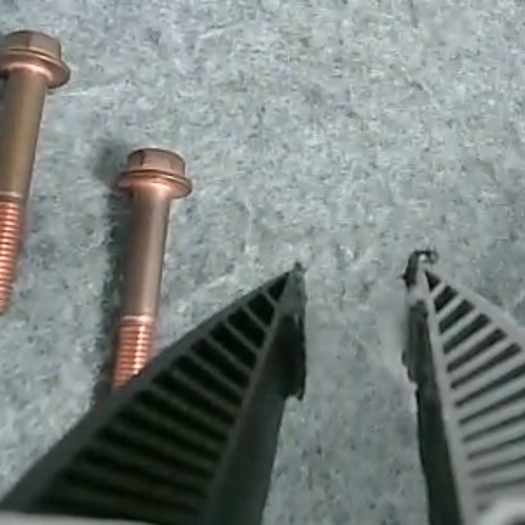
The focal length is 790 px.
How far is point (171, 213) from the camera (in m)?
0.23
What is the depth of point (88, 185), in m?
0.22
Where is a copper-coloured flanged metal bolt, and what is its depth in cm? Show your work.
Location: (30, 60)
Opposite edges: (9, 301), (33, 32)
Size in the image = √((33 − 9)² + (301 − 32)²) = 270 px
Physical size ≈ 7.2 cm
Depth = focal length × physical size / size in the image = 790 × 7.2 / 270 = 21.1 cm
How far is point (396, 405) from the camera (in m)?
0.23
